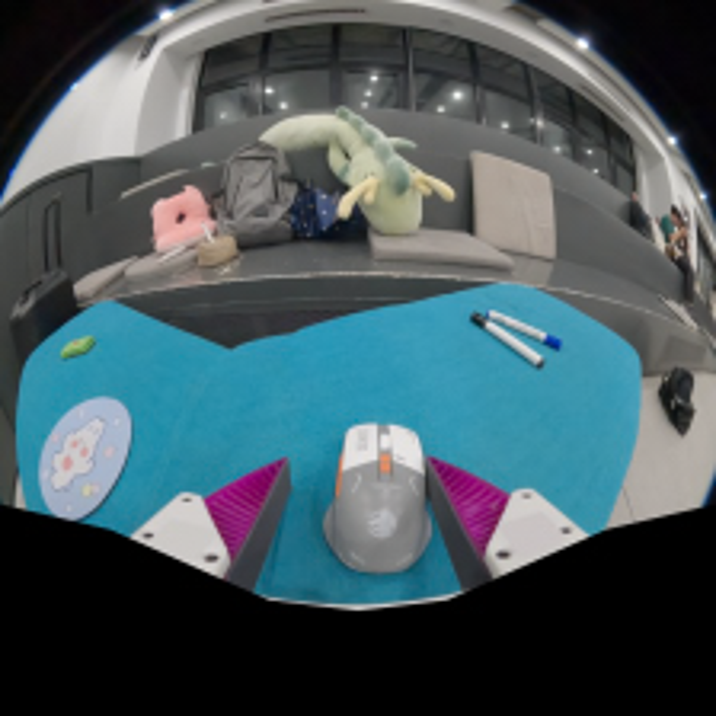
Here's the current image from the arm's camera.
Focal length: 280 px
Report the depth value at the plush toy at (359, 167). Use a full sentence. From where the picture was taken, the plush toy at (359, 167) is about 76.9 centimeters away.
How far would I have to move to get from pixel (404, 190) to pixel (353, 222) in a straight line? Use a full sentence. Going straight from pixel (404, 190) to pixel (353, 222) covers 34.9 centimeters.
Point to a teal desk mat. (225, 391)
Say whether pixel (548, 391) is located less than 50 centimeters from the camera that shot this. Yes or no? Yes.
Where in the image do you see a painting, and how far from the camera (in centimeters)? I can't answer that: there isn't a painting in the photo.
